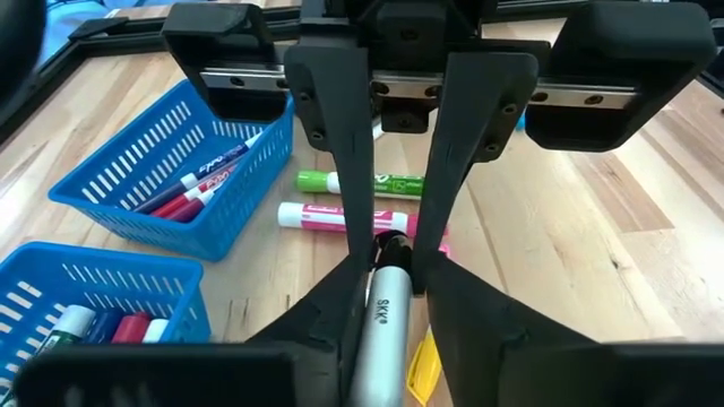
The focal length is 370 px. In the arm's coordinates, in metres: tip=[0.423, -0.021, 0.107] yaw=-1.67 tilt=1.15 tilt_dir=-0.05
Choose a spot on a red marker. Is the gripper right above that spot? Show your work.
Red marker: at (182, 201)
Spot straight below the gripper: (408, 398)
Offset right in the image ≈ -0.161 m
Offset up in the image ≈ 0.141 m
Image right, in the arm's axes = (cos(yaw), sin(yaw)) = (cos(-1.67), sin(-1.67)) = (-0.099, -0.995)
Image up, in the arm's axes = (-sin(yaw), cos(yaw)) = (0.995, -0.099)
Move = offset right × image right + offset up × image up = -0.161 × (-0.099, -0.995) + 0.141 × (0.995, -0.099) = (0.156, 0.146) m
New position = tip + move = (0.423, -0.021) + (0.156, 0.146) = (0.579, 0.125) m
Distance to move = √(0.156² + 0.146²) = 0.214 m
Lined up (within 0.02 m)? 0.214 ≥ 0.02, so no
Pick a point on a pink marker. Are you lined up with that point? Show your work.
Pink marker: at (298, 215)
Spot straight below the gripper: (408, 398)
Offset right in the image ≈ -0.068 m
Offset up in the image ≈ 0.120 m
Image right, in the arm's axes = (cos(yaw), sin(yaw)) = (cos(-1.67), sin(-1.67)) = (-0.099, -0.995)
Image up, in the arm's axes = (-sin(yaw), cos(yaw)) = (0.995, -0.099)
Move = offset right × image right + offset up × image up = -0.068 × (-0.099, -0.995) + 0.120 × (0.995, -0.099) = (0.126, 0.056) m
New position = tip + move = (0.423, -0.021) + (0.126, 0.056) = (0.549, 0.035) m
Distance to move = √(0.126² + 0.056²) = 0.138 m
Lined up (within 0.02 m)? 0.138 ≥ 0.02, so no
